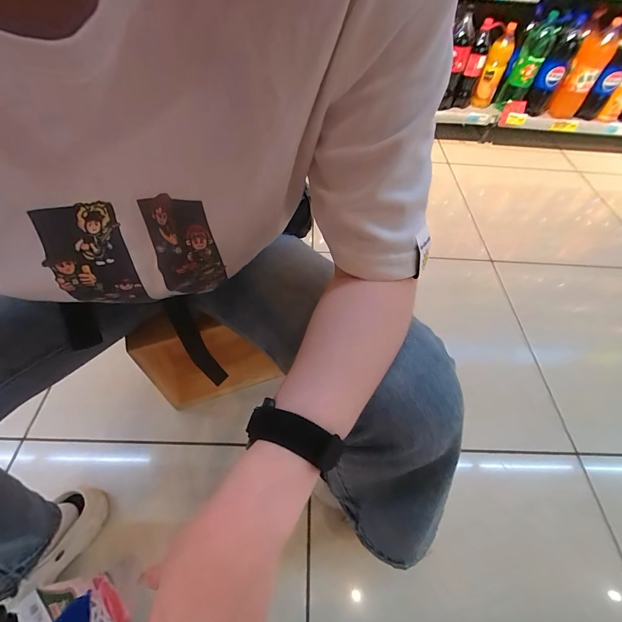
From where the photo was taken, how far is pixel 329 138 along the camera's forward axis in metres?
0.20

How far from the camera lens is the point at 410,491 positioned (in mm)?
372

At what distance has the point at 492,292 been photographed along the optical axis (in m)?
1.08

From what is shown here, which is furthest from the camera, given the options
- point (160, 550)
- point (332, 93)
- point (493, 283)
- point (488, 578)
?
point (493, 283)

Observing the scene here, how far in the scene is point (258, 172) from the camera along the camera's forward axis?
0.651 feet

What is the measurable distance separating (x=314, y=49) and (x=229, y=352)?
67.3cm

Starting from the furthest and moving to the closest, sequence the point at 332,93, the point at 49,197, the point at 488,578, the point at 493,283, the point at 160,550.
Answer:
1. the point at 493,283
2. the point at 488,578
3. the point at 160,550
4. the point at 49,197
5. the point at 332,93

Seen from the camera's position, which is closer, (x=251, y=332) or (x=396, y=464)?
(x=396, y=464)

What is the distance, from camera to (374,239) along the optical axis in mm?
233

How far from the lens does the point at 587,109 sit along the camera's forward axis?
118.8cm

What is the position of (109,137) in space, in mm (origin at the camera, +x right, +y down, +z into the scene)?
(-119, -102, 188)

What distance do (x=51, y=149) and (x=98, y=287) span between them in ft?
0.31

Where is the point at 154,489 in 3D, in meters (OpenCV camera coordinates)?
(-0.313, 0.357, 0.636)

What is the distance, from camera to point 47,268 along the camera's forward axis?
0.722ft

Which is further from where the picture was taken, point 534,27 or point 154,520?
point 534,27

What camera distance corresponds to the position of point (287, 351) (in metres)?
0.34

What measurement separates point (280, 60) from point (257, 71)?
0.044 feet

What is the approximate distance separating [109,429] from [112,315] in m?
0.37

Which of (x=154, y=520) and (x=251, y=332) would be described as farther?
(x=154, y=520)

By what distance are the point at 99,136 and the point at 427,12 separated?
0.19m

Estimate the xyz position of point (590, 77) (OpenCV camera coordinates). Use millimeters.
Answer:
(1004, -838, 1144)

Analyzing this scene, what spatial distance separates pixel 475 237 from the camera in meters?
1.14

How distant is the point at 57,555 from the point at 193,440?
0.26m
